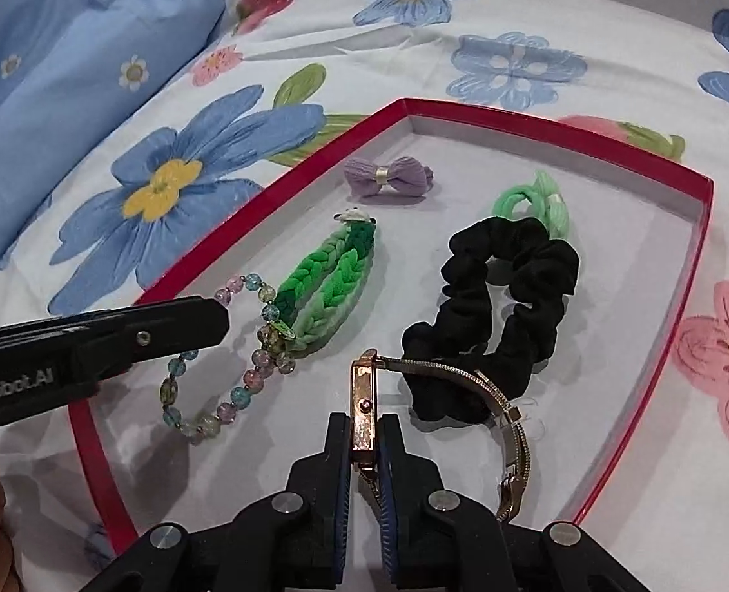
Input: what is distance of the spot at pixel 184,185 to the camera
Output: 29.5 centimetres.
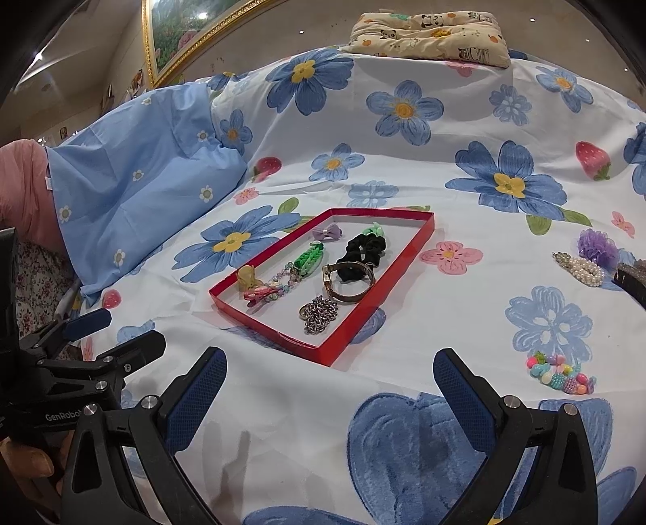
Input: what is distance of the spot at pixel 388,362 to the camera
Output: 19.3 centimetres.
